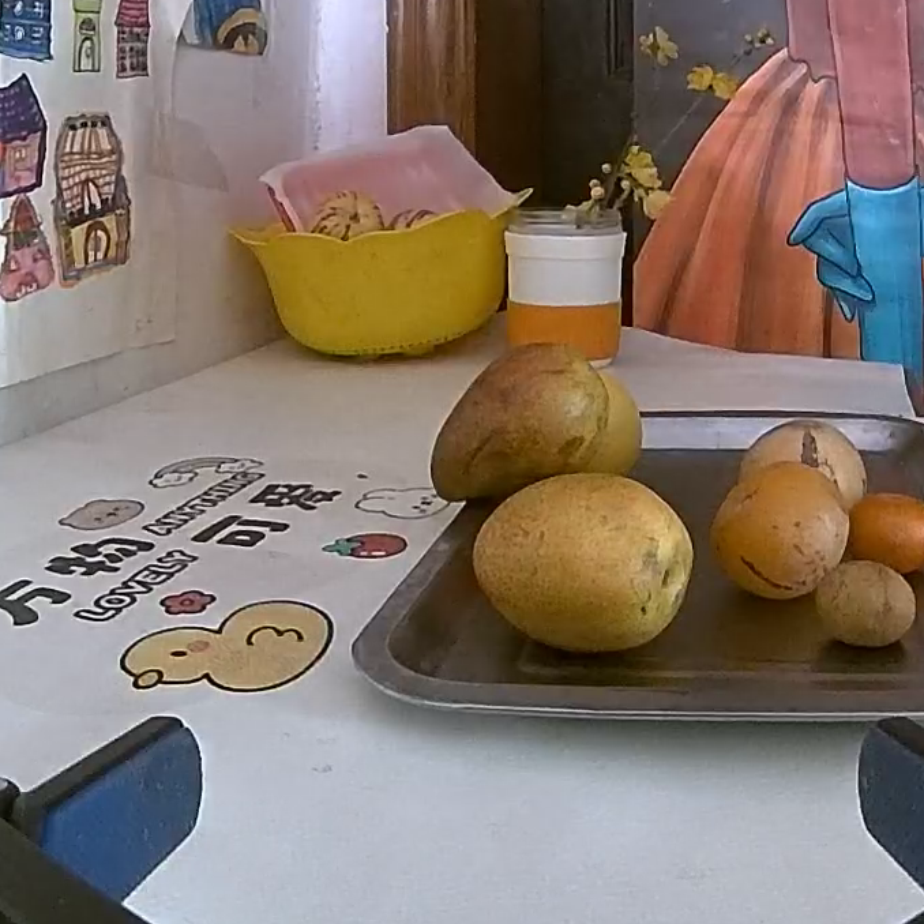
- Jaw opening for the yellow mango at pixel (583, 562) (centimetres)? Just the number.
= 6.4
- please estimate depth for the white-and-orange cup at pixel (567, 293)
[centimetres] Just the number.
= 67.1
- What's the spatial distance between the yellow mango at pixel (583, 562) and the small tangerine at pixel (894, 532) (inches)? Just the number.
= 4.7
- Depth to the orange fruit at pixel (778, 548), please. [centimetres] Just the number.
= 31.0
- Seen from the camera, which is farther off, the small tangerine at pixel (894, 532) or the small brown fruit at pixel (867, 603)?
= small tangerine
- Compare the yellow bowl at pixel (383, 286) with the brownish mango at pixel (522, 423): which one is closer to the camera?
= brownish mango
